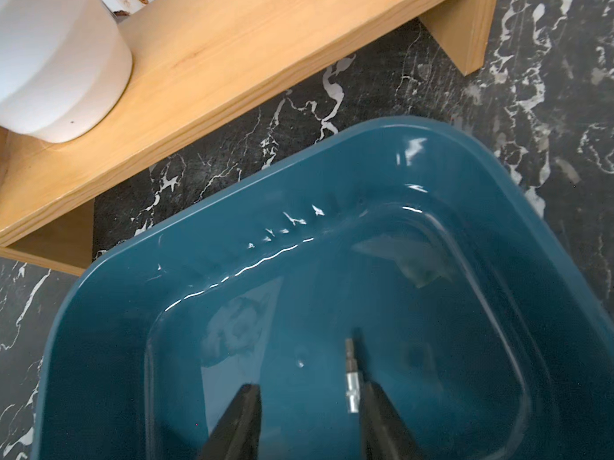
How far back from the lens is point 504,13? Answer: 8.8 inches.
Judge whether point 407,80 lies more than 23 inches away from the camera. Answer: No.
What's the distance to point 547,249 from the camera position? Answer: 4.5 inches.
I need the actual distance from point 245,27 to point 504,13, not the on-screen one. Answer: 7.7 inches.
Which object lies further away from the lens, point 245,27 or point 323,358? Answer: Point 245,27.
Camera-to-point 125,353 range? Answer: 8.4 inches.
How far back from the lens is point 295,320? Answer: 7.5 inches.
